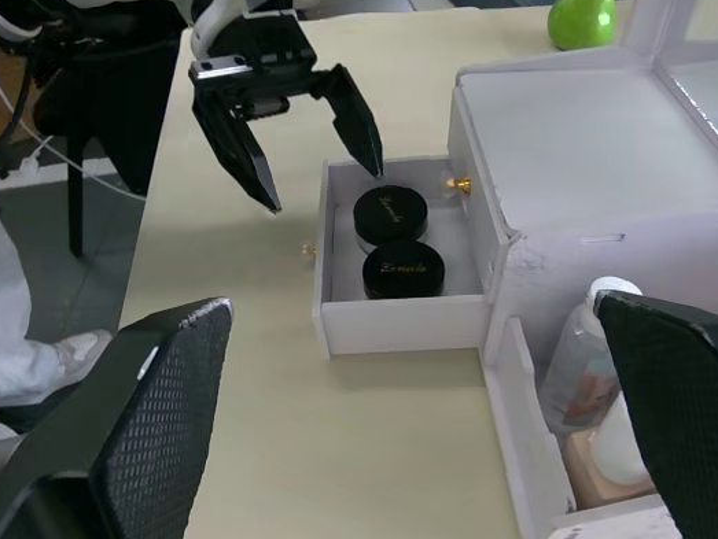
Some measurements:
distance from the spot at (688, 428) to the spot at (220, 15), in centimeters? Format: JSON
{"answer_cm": 29.2}

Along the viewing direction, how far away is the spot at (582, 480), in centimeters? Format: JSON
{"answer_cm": 22.7}

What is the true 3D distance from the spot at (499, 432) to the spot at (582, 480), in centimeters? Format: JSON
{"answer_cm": 6.8}

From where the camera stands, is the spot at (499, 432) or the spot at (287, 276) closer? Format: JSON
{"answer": "spot at (499, 432)"}

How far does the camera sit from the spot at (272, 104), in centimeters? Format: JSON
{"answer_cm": 32.8}

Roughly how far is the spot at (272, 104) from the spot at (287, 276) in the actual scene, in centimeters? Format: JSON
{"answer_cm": 12.0}

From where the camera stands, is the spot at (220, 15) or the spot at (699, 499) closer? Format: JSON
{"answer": "spot at (699, 499)"}

